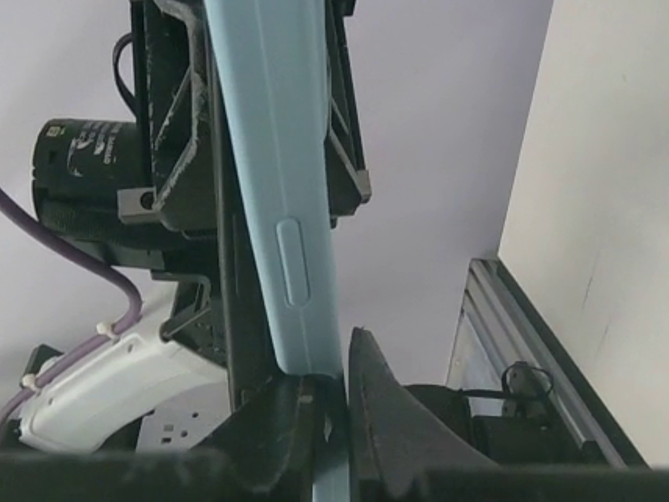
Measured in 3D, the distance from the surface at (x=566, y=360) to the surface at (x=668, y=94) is 22.2 cm.
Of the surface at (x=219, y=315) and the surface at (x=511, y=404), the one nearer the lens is the surface at (x=219, y=315).
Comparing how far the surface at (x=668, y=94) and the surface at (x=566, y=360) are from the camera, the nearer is the surface at (x=668, y=94).
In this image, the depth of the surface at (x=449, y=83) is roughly 69.8 cm.
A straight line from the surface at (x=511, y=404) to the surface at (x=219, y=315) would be 34.9 cm long.
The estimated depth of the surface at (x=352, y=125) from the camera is 21.0 cm.
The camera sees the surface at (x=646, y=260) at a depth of 39.9 cm.
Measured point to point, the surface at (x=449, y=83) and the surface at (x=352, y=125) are 52.4 cm apart.
